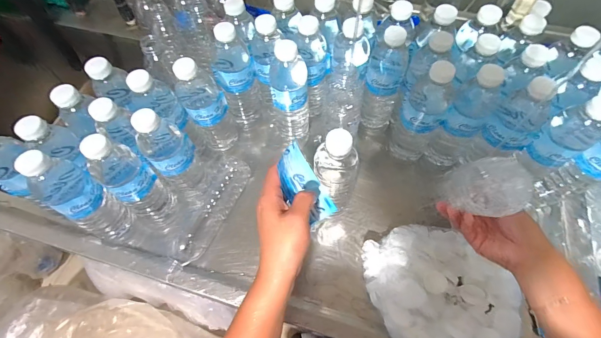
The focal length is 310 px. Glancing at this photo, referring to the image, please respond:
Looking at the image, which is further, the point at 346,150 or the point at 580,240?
the point at 580,240

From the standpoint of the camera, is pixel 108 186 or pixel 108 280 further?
pixel 108 280

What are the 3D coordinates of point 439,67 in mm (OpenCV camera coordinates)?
(182, -132, 412)

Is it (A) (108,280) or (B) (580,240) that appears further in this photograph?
(A) (108,280)

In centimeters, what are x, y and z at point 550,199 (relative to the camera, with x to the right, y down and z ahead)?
(41.2, 5.0, 51.7)

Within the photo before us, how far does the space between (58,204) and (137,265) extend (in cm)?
15.5

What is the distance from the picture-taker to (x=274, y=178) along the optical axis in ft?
1.132

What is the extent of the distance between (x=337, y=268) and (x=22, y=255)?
4.174 ft

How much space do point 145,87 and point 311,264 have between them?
0.357 metres

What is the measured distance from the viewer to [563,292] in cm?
34.5

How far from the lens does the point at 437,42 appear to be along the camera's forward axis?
1.467ft

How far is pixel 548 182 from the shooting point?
0.514 meters

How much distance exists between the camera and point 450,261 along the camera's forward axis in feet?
1.545

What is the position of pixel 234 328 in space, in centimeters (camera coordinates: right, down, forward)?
(-6.5, 15.6, 30.8)

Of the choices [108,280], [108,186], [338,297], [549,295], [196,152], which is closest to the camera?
[549,295]

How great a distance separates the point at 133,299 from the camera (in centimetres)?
100.5

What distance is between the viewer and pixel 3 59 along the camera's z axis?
2.814 ft

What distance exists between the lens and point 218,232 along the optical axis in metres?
0.538

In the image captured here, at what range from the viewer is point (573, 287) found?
13.60 inches

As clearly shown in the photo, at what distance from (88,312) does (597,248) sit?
1.203 m

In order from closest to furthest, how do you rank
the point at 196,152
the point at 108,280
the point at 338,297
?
the point at 338,297
the point at 196,152
the point at 108,280

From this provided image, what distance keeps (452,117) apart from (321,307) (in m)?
0.343
